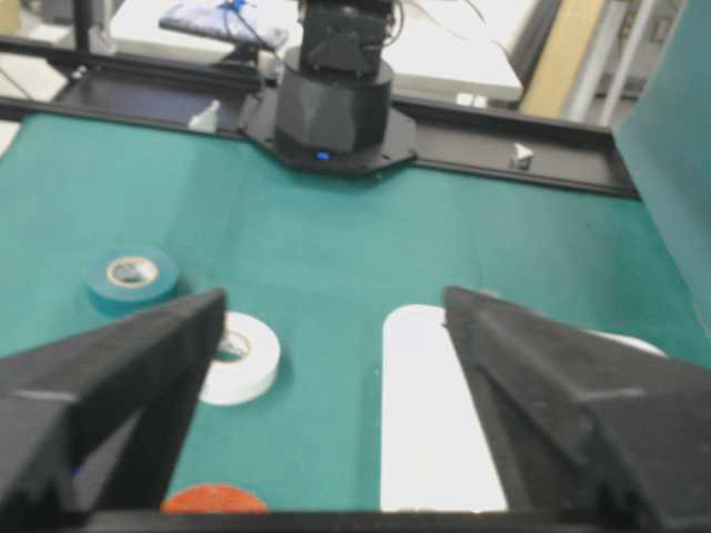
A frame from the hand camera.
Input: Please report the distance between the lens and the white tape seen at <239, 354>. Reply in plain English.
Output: Looking through the camera, the white tape seen at <239, 354> is about 52.4 cm away.
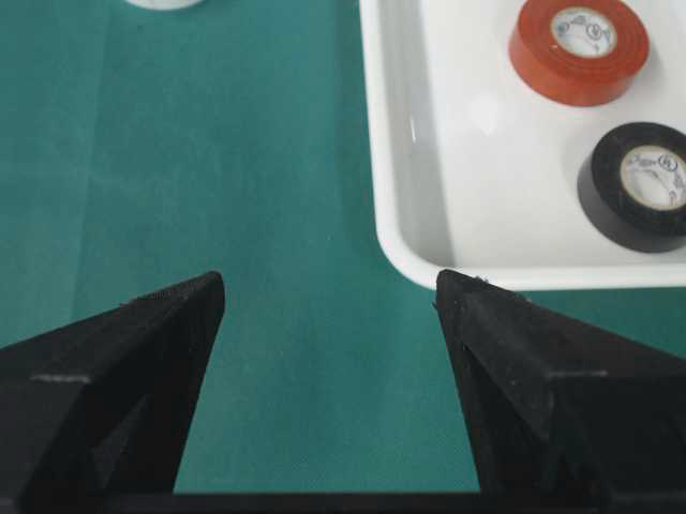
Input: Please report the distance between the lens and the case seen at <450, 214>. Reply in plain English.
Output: Looking through the camera, the case seen at <450, 214> is about 35.0 cm away.
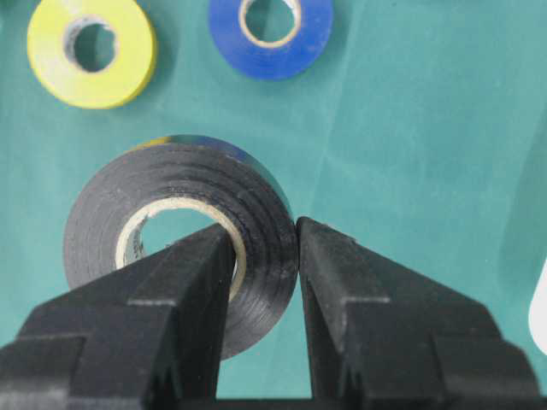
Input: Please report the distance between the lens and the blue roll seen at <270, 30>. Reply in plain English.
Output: Looking through the camera, the blue roll seen at <270, 30> is about 33.9 cm away.
